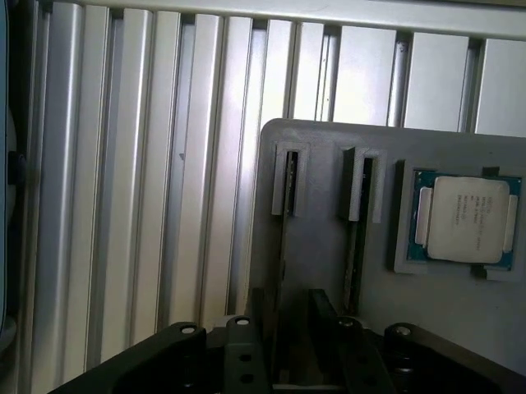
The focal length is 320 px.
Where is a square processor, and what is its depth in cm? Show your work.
Pixel: (463, 215)
Opposite edges: (412, 215), (514, 223)
Size in pixels = sqrt((514 - 412)^2 + (223 - 215)^2) = 102 px
Actual size: about 5.2 cm
Depth = focal length * actual size / size in pixels = 320 * 5.2 / 102 = 16.3 cm
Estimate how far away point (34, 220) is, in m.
0.187
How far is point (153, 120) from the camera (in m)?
0.185
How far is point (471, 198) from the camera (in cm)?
15.8
